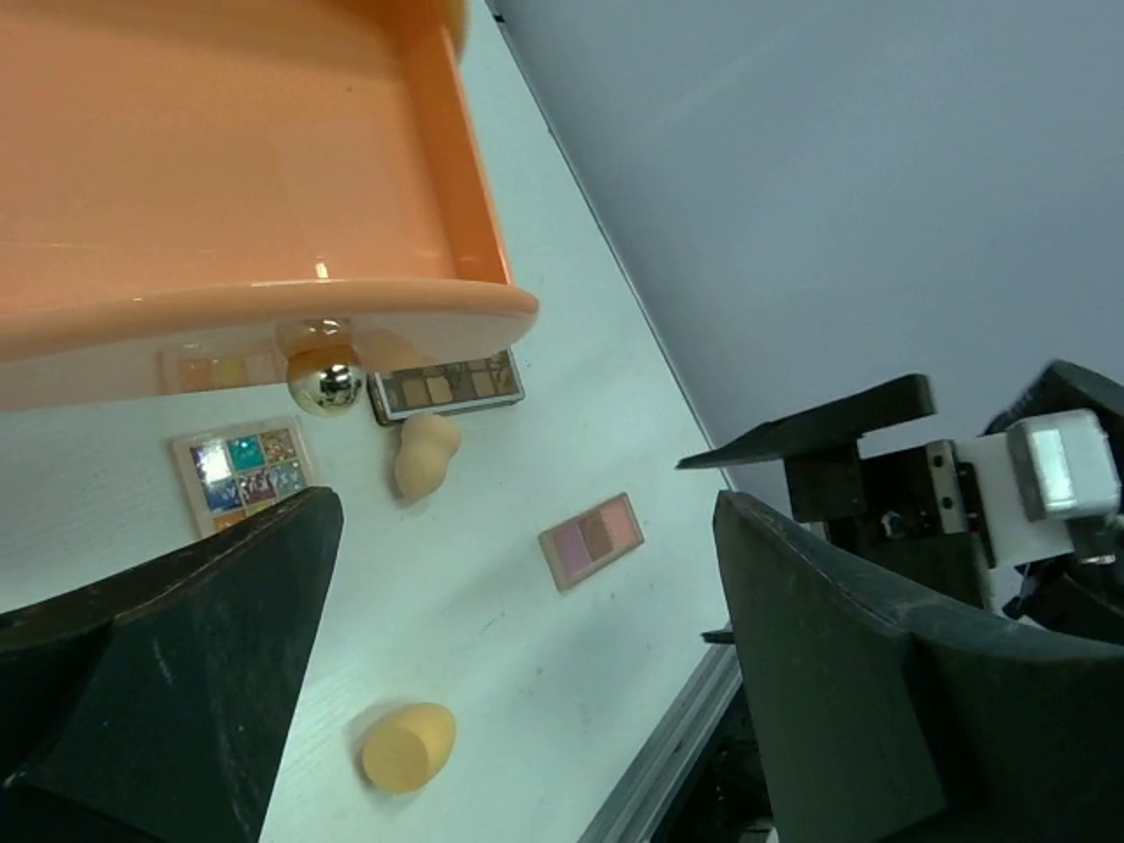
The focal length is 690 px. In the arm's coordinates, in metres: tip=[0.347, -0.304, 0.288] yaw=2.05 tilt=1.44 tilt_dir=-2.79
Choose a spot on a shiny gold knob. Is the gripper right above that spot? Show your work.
Shiny gold knob: pixel (325, 376)
Spot straight below the gripper: (149, 660)
Gap right in the picture ≈ -0.023 m (as if seen from straight overhead; perspective puts the point's pixel right of the landing spot)
Gap up in the picture ≈ 0.051 m
Picture right, in the arm's axes = (cos(yaw), sin(yaw)) = (cos(2.05), sin(2.05)) = (-0.461, 0.887)
Picture up, in the arm's axes = (-sin(yaw), cos(yaw)) = (-0.887, -0.461)
Move = gap right * picture right + gap up * picture up = -0.023 * (-0.461, 0.887) + 0.051 * (-0.887, -0.461) = (-0.035, -0.044) m
Goal = tip + move = (0.347, -0.304) + (-0.035, -0.044) = (0.312, -0.348) m
Distance to move = sqrt((-0.035)^2 + (-0.044)^2) = 0.056 m
Lined up (within 0.02 m)? 0.056 >= 0.02, so no
